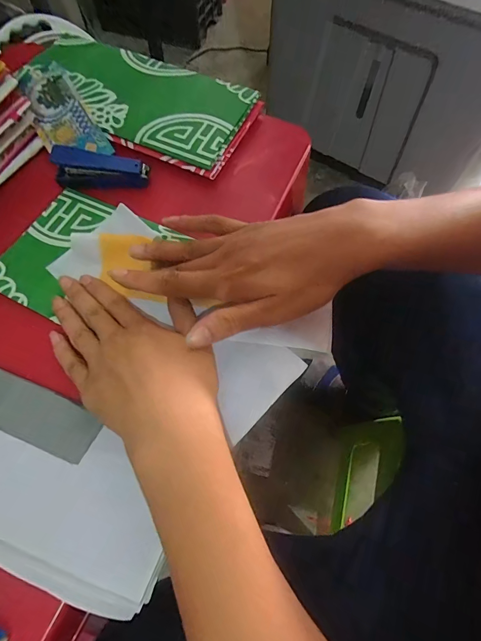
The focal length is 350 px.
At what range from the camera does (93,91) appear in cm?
39.6

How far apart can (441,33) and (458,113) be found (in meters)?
0.272

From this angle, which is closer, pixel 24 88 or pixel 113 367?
pixel 113 367

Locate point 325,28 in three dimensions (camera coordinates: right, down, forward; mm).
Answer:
(177, -605, 724)

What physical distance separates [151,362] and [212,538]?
110 mm

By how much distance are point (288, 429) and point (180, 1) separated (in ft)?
4.628

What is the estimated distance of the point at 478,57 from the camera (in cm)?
69.0

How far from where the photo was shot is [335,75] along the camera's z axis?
0.825 meters

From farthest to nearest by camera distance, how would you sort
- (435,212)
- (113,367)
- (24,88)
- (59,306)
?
(24,88) > (59,306) > (435,212) > (113,367)

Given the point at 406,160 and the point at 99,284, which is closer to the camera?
the point at 99,284

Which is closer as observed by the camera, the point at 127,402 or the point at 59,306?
the point at 127,402

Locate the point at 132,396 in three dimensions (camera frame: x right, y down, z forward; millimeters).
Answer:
(-67, 47, 218)

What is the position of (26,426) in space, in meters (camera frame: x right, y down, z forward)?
(-0.159, 0.079, 0.261)

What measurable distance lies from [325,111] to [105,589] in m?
1.077

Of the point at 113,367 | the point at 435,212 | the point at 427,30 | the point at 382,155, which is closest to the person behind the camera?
the point at 113,367

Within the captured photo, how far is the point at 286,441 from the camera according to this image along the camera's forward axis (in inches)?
28.58

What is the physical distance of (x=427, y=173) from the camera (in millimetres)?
1088

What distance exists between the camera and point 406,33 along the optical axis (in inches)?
26.12

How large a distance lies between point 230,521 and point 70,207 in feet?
1.064

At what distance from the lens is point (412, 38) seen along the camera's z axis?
66.7cm

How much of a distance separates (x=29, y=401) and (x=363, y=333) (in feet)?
1.854

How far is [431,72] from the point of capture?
2.445 ft

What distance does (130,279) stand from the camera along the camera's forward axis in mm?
276
